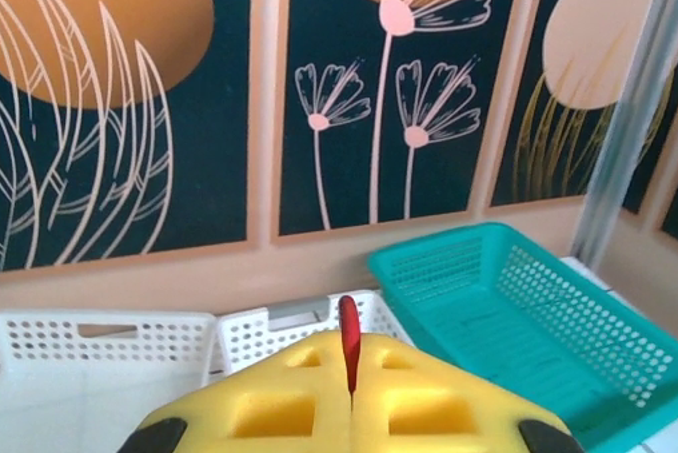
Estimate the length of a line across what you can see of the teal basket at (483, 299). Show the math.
Real span ≈ 35.7 cm
Edge pixels: (401, 243), (667, 424)
Span in the image = √((667 − 401)² + (424 − 243)²) = 322 px
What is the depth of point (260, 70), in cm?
61.0
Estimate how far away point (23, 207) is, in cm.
58.0
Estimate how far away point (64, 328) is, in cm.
60.1
